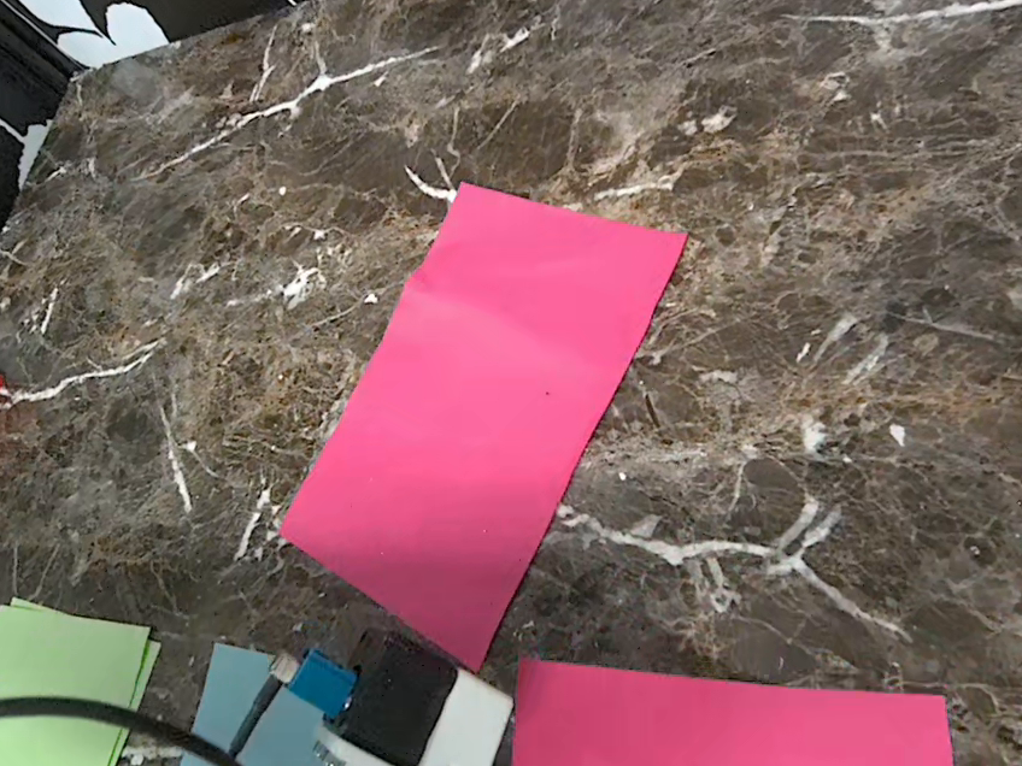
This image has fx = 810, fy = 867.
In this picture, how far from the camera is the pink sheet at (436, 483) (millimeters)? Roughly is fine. 396
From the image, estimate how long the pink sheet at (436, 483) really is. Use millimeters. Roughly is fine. 206
